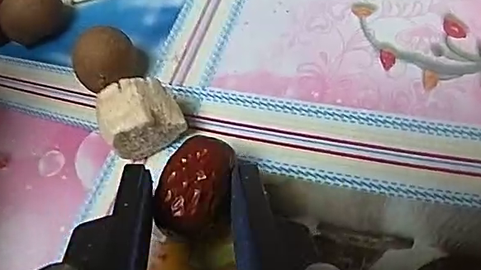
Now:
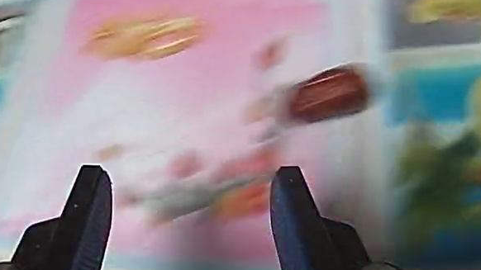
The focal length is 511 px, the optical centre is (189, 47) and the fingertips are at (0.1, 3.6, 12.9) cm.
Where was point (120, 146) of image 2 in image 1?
[373, 4]
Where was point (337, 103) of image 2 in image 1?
out of view
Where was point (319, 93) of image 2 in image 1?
out of view
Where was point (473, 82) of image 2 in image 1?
out of view
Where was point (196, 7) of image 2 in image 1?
out of view
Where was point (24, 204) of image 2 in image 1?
[255, 58]
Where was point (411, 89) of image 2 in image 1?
out of view
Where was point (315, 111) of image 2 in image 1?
out of view
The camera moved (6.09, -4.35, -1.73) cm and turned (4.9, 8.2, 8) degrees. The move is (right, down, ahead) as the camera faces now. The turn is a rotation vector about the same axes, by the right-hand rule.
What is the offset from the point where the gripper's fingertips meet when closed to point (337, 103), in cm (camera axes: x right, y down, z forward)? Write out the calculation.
Same point in image 1: out of view, so can't triangulate
Estimated depth ≈ 15.8 cm
Right of the camera = (x − centre x) × depth ÷ focal length = (337 − 189) × 15.8 ÷ 511 = 4.6 cm
Down from the camera = (y − centre y) × depth ÷ focal length = (103 − 47) × 15.8 ÷ 511 = 1.7 cm
From the fingertips = (right, down, depth) − fingertips = (4.6, 1.7, 15.8) − (0.1, 3.6, 12.9) = (4.5, -1.9, 2.9) cm
Is that point where the fingertips would close? no
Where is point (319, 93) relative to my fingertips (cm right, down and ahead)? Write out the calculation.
Same point in image 1: out of view, so can't triangulate
Estimated depth ≈ 16.0 cm
Right of the camera = (x − centre x) × depth ÷ focal length = (319 − 189) × 16.0 ÷ 511 = 4.1 cm
Down from the camera = (y − centre y) × depth ÷ focal length = (93 − 47) × 16.0 ÷ 511 = 1.4 cm
From the fingertips = (right, down, depth) − fingertips = (4.1, 1.4, 16.0) − (0.1, 3.6, 12.9) = (4.0, -2.2, 3.1) cm
Is that point where the fingertips would close? no
